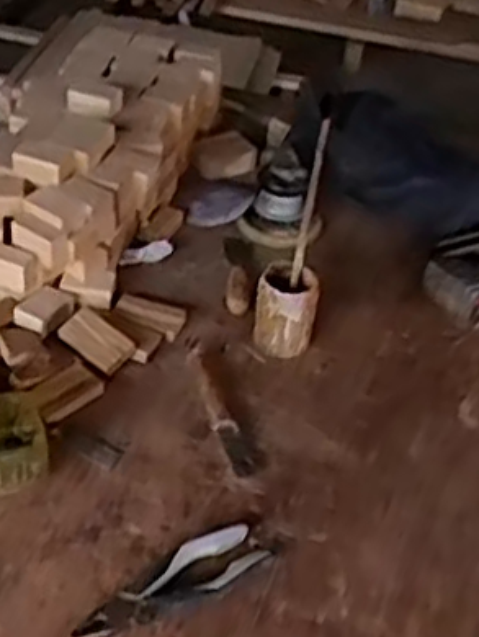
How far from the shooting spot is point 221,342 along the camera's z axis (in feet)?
3.638

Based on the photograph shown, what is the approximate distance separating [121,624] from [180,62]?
2.905ft

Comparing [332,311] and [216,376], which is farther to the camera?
[332,311]

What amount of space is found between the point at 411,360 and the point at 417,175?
1.038 ft

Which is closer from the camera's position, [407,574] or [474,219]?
[407,574]

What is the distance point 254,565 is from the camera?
0.853 metres

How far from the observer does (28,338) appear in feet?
3.532

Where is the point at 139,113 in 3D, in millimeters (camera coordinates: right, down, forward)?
(-135, -275, 1291)

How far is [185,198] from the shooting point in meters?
1.350

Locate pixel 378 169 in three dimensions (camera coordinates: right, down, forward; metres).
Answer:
(0.191, -0.205, 1.342)

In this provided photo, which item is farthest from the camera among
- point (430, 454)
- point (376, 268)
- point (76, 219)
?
point (376, 268)

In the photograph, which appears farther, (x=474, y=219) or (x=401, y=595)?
(x=474, y=219)

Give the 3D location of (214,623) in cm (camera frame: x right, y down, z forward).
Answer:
(-2.1, 26.9, 81.3)

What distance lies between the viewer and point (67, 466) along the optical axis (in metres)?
0.926

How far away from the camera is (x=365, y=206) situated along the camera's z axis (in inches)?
50.86

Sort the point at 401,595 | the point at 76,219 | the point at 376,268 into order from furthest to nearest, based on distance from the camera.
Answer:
the point at 376,268
the point at 76,219
the point at 401,595

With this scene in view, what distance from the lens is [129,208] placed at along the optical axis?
1179mm

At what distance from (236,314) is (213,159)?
355 mm

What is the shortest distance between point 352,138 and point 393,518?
1.956 ft

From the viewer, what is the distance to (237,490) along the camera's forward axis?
93.1cm

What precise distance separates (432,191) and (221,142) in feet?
1.033

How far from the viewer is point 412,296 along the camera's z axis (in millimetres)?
1213

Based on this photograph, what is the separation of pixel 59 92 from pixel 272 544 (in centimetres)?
69.1
